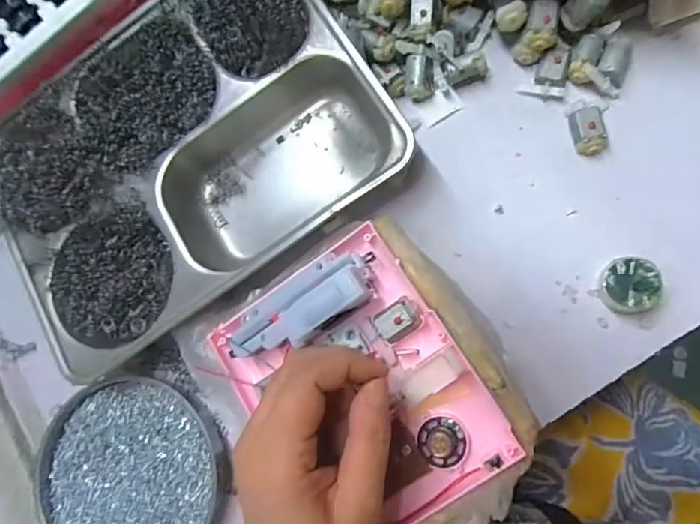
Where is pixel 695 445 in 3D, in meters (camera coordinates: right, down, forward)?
(0.255, 0.136, 0.340)

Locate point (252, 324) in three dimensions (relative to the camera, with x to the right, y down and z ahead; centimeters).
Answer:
(-6.0, 3.9, 30.4)

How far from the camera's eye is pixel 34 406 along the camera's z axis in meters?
0.40

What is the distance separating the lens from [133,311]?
341mm

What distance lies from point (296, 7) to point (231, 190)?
135 mm

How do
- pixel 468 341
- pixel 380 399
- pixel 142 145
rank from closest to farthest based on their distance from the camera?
pixel 380 399 → pixel 468 341 → pixel 142 145

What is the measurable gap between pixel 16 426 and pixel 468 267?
1.207ft

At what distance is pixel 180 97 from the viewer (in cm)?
35.1

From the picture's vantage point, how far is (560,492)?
0.35 metres

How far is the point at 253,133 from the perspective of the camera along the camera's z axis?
0.36 metres

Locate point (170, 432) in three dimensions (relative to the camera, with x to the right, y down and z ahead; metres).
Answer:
(-0.127, 0.122, 0.352)

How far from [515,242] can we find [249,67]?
21.6cm

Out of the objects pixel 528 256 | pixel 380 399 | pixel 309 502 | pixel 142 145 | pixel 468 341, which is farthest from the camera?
pixel 142 145

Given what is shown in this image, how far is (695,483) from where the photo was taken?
328 millimetres

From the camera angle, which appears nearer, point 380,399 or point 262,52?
point 380,399

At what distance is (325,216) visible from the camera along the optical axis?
307mm

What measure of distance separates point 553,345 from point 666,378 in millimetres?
763

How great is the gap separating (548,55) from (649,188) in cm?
11.0

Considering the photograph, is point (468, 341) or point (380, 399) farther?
point (468, 341)

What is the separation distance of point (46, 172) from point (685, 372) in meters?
1.02

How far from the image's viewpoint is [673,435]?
1.111ft

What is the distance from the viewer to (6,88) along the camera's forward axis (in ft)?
1.18
